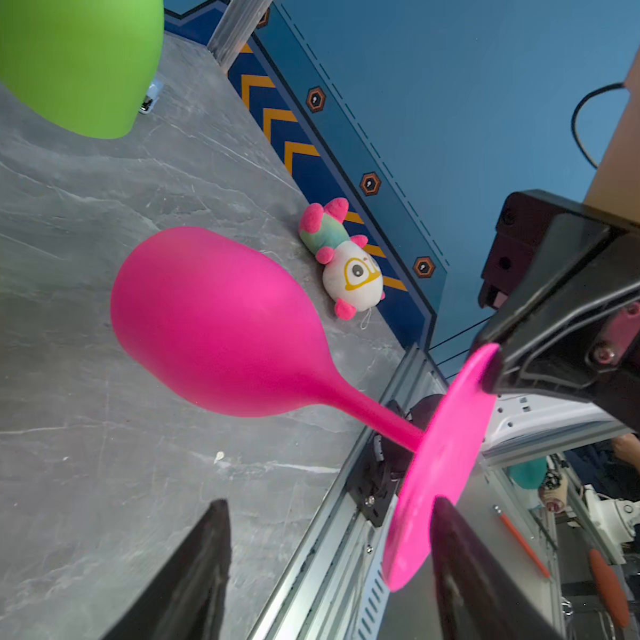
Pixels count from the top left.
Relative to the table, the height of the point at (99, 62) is 19.0 centimetres.
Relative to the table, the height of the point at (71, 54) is 18.5 centimetres.
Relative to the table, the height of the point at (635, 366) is 33.2 centimetres.
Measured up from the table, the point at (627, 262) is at 34.6 centimetres.
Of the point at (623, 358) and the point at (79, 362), the point at (79, 362) is lower.
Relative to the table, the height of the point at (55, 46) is 18.3 centimetres.
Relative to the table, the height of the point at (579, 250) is 33.6 centimetres.
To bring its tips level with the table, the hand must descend 25.8 centimetres.
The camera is 33.3 centimetres above the table.
